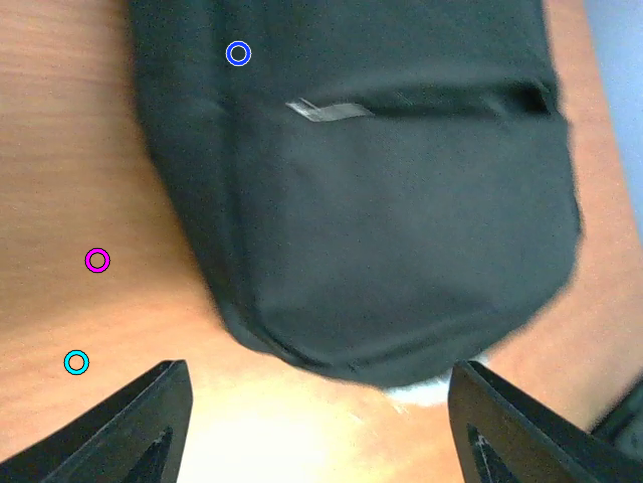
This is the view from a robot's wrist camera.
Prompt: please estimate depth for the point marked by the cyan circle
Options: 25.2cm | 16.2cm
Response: 16.2cm

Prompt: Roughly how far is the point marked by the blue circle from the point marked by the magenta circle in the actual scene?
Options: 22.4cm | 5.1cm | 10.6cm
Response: 10.6cm

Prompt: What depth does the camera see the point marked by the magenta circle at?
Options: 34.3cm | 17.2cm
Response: 17.2cm

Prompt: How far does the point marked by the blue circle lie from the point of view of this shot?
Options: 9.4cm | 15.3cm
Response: 15.3cm

